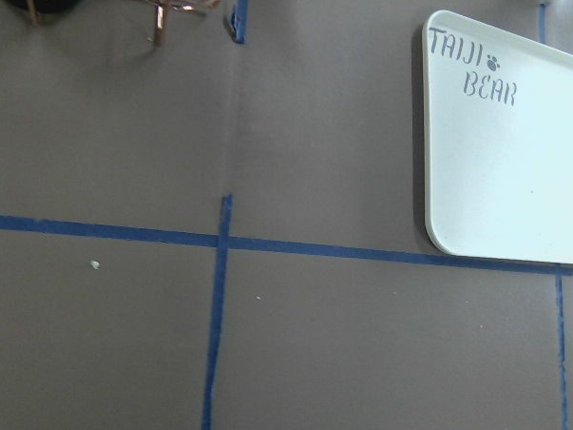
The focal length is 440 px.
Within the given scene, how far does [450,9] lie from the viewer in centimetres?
49.9

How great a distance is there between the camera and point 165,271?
1.095ft

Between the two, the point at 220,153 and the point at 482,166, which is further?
the point at 482,166

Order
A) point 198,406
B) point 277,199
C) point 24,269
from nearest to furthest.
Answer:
point 24,269, point 198,406, point 277,199

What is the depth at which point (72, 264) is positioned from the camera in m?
0.309

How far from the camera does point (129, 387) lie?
1.025ft

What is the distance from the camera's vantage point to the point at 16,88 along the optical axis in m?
0.310

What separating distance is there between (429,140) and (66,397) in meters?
0.389

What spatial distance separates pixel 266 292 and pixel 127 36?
231 mm

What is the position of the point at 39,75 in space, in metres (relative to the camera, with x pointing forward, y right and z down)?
(0.318, -0.178, -0.101)

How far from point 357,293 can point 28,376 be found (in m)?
0.262

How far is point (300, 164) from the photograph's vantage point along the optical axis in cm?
39.4

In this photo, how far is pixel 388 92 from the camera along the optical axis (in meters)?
0.445

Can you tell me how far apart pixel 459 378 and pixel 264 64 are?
351 millimetres

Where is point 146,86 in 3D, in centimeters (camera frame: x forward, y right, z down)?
(34.8, -11.0, -10.1)

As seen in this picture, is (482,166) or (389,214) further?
(482,166)

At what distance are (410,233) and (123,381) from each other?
28.4 cm

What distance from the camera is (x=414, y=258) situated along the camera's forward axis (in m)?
0.430

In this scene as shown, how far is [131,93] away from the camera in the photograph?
342 millimetres

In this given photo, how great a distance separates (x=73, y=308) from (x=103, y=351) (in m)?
0.036

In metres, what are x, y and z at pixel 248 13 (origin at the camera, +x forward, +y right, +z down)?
(0.394, -0.034, -0.178)

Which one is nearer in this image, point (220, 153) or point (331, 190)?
point (220, 153)

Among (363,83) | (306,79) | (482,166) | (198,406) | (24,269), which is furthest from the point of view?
(482,166)
